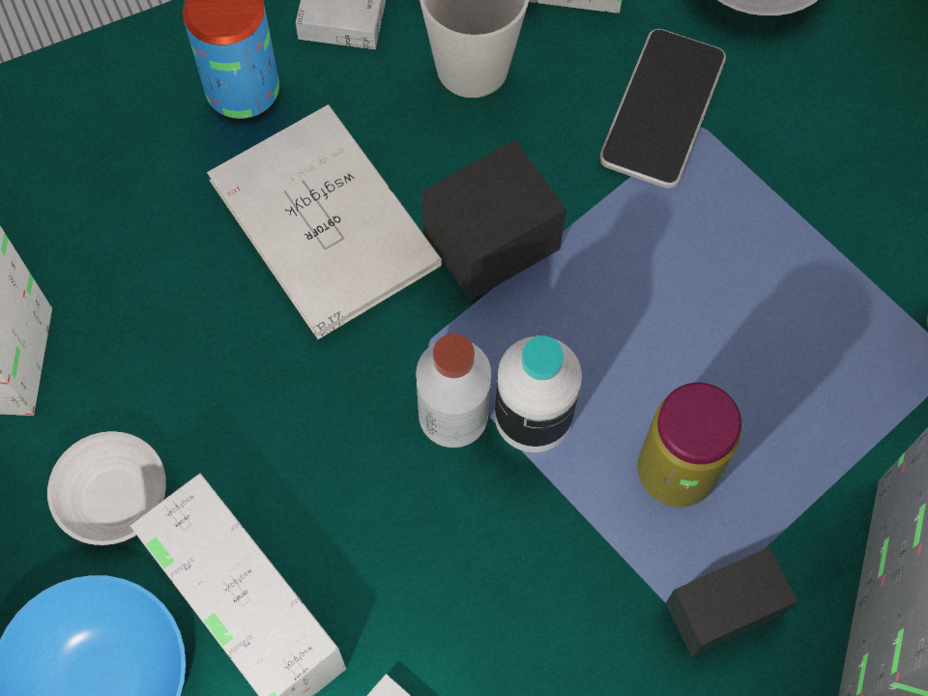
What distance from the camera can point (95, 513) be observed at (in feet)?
3.740

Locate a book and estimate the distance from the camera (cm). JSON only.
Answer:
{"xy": [324, 220], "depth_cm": 122.6}

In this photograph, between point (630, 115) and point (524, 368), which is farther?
point (630, 115)

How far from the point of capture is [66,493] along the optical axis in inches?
44.64

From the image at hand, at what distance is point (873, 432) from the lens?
117.4 centimetres

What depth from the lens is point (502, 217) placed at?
1.161 m

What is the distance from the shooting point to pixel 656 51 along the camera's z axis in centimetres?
130.0

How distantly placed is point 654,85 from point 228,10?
1.238ft

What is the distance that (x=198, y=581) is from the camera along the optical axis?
1036 mm

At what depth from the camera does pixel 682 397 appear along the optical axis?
1056 mm

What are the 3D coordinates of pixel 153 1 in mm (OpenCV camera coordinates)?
(-467, -521, 2191)

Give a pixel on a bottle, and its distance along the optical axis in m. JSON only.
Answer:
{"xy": [536, 393], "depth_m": 1.072}

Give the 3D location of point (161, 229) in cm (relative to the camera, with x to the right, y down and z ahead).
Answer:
(-25.7, -10.1, 123.8)

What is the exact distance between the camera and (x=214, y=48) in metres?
1.176

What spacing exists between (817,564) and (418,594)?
311mm

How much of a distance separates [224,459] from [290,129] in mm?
298

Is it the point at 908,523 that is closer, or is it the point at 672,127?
the point at 908,523

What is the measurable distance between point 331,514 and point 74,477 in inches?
7.98

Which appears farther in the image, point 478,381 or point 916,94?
point 916,94
